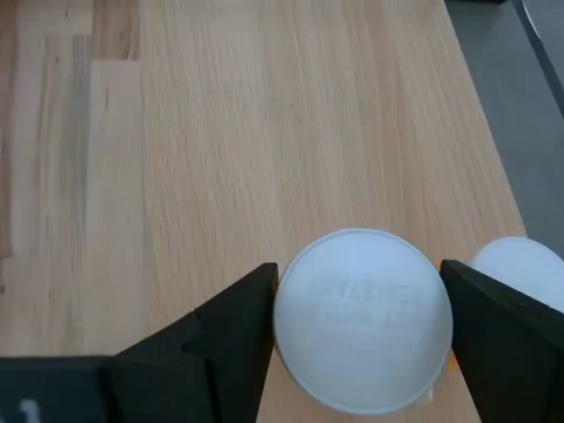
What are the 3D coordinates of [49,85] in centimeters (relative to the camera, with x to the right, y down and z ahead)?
(-20.4, -11.2, 36.2)

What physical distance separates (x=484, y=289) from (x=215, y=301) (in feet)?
0.19

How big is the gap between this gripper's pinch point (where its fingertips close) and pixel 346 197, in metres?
0.09

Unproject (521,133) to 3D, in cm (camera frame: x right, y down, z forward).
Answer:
(92.9, -30.5, 139.1)

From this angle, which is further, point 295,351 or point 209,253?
point 209,253

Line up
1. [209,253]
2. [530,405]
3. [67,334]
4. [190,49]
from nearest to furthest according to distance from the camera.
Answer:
[530,405]
[209,253]
[190,49]
[67,334]

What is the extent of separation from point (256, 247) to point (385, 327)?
9.8 centimetres

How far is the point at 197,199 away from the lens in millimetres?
183

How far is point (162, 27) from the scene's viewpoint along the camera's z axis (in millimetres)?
216

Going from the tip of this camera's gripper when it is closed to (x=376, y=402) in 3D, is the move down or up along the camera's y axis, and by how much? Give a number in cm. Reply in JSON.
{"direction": "down", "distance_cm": 2.4}

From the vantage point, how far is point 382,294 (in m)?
0.09

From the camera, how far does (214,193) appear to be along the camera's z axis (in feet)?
0.61

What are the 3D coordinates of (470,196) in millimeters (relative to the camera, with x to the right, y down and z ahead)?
(105, -8, 202)

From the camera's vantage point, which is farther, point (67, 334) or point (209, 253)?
point (67, 334)

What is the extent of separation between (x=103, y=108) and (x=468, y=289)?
35.9 centimetres

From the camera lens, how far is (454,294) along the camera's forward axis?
0.09 meters

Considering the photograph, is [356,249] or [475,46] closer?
[356,249]

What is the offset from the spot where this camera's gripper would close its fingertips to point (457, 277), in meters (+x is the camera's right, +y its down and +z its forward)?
(0.020, -0.003, -0.018)

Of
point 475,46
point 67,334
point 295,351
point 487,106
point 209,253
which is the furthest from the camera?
point 475,46

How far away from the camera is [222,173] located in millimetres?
189

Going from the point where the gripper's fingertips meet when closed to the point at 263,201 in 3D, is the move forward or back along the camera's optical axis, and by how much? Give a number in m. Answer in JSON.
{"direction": "forward", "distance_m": 0.080}

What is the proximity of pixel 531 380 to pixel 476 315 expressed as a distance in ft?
0.06

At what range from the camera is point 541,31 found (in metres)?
1.64

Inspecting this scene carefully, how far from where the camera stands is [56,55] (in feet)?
1.23

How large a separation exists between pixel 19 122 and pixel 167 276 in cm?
26.7

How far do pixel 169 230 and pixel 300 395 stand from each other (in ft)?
0.29

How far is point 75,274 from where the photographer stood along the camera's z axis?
1.003ft
